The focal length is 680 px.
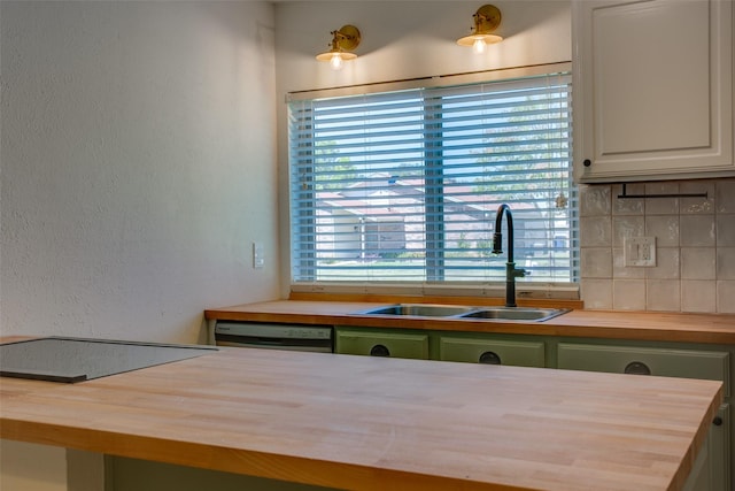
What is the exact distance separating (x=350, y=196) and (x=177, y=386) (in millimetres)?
2249

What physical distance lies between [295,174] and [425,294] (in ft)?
3.29

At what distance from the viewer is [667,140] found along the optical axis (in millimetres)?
2559

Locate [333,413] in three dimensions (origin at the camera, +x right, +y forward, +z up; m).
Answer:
(-0.06, 1.20, -0.30)

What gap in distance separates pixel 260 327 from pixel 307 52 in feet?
5.06

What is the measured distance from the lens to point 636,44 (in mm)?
2604

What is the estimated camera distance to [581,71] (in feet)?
8.85

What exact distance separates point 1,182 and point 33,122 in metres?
0.25

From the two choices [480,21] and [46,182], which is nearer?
[46,182]

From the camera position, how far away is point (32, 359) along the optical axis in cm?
178

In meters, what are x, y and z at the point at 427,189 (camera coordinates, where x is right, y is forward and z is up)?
(0.30, 3.39, 0.28)

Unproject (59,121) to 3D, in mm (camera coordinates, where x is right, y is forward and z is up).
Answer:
(-1089, 2395, 438)

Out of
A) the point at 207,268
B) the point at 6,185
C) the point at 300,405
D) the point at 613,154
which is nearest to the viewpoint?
the point at 300,405

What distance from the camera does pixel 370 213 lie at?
3.55 metres

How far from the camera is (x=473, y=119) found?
3275 millimetres

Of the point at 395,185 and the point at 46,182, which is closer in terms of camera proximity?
the point at 46,182

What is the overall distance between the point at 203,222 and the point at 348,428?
2.22 meters

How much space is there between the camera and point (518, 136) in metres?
3.18

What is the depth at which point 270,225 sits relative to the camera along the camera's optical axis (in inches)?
145

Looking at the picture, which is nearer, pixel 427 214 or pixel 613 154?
pixel 613 154

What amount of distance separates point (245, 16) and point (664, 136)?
2114mm

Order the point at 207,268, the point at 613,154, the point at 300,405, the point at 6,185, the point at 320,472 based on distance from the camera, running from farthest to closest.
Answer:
the point at 207,268
the point at 613,154
the point at 6,185
the point at 300,405
the point at 320,472

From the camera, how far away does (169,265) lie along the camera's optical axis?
9.62 ft
